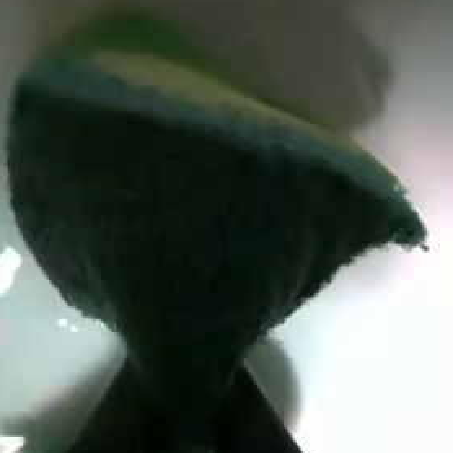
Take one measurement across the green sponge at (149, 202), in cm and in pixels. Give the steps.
Physical span ≈ 5.4 cm
Opposite edges: (21, 77), (275, 325)
Span in the image = sqrt((275 - 21)^2 + (325 - 77)^2) = 355 px
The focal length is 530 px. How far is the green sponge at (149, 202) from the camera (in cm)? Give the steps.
Distance = focal length * physical span / span in the image = 530 * 5.4 / 355 = 8.1 cm
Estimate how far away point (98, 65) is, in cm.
7.9
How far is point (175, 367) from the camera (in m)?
0.078
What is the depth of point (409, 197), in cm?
9.8
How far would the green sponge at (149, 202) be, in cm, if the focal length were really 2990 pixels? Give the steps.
Distance = focal length * physical span / span in the image = 2990 * 5.4 / 355 = 45.5 cm
